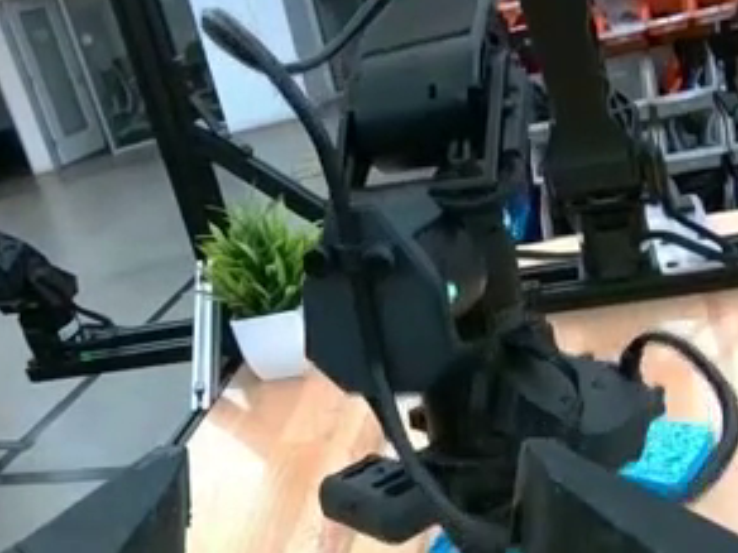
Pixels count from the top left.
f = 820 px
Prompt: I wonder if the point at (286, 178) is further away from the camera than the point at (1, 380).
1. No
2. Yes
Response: 1

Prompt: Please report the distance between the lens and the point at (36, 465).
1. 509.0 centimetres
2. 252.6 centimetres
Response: 2

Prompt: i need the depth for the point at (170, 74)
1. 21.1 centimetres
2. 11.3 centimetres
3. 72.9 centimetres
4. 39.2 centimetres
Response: 3

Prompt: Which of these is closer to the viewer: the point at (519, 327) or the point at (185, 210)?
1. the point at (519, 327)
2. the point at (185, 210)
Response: 1

